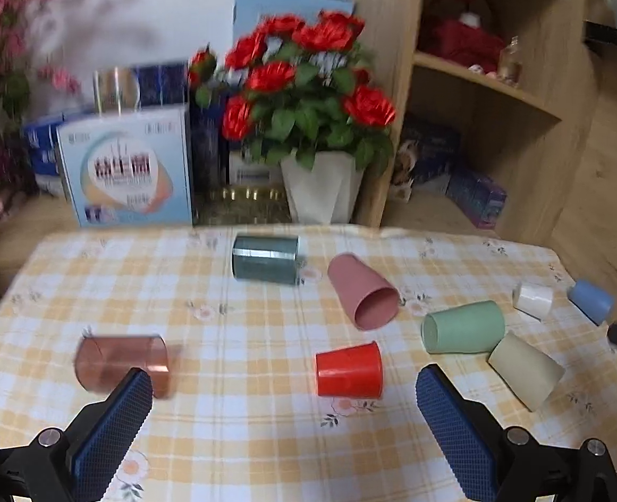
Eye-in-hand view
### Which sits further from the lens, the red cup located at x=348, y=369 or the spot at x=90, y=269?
The spot at x=90, y=269 is farther.

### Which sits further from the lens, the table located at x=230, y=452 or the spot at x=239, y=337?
The spot at x=239, y=337 is farther.

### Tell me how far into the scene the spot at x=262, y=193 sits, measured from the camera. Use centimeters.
78.9 cm from the camera.

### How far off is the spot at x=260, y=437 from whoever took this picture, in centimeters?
29.1 cm.

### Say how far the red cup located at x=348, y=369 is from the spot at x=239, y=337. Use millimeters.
roughly 152 mm

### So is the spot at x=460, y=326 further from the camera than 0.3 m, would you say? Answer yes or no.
yes

